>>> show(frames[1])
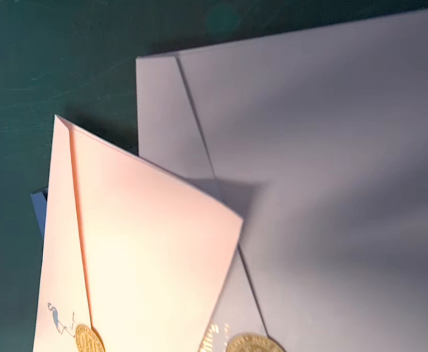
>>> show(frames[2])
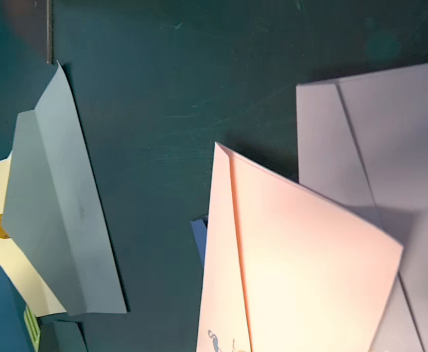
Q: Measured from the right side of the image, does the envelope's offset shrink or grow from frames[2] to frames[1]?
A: grow
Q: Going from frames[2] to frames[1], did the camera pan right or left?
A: right
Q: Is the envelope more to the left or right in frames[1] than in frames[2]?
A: left
